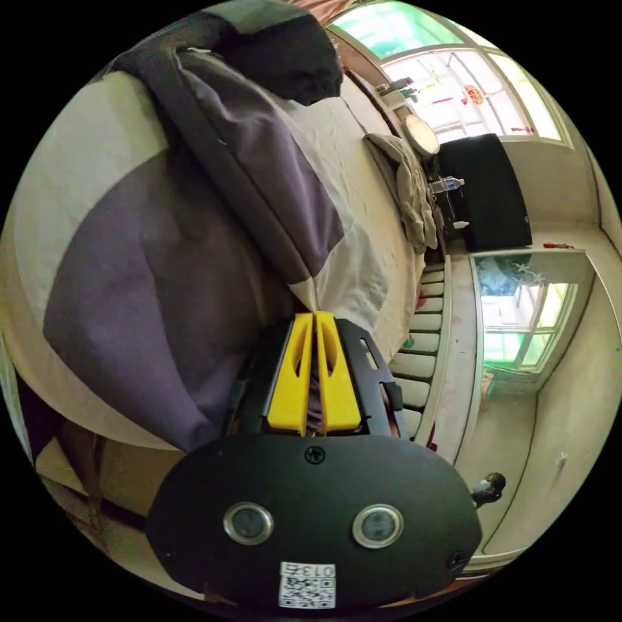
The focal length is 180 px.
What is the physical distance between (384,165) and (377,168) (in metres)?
0.029

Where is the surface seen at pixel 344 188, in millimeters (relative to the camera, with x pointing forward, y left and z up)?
(266, -56, 219)

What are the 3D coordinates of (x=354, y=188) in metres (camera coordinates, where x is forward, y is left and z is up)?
(0.288, -0.080, 0.239)

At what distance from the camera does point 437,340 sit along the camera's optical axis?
28.97 inches

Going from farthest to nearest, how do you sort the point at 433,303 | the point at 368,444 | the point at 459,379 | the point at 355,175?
the point at 433,303 → the point at 459,379 → the point at 355,175 → the point at 368,444

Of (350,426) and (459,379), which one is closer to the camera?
(350,426)

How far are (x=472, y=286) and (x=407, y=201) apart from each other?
2.842 ft

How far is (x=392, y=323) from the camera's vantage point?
0.377 meters

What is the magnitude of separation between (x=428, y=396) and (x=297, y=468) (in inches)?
30.61

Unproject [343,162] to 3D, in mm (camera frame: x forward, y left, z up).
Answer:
(271, -61, 294)

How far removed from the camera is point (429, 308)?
89.2cm

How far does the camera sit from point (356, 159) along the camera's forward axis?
1.002 feet

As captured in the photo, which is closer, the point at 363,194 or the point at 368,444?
the point at 368,444

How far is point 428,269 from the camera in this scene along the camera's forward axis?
1097mm

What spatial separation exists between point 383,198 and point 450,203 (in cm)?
107.2

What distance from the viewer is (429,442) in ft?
1.637

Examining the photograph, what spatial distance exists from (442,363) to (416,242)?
0.524m

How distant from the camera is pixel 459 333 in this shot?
741 mm

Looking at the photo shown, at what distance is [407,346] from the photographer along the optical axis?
81.7 cm

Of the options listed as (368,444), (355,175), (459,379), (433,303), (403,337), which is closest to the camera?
(368,444)

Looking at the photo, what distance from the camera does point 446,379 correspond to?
644 millimetres

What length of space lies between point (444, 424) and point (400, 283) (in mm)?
611

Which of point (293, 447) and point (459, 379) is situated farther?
point (459, 379)
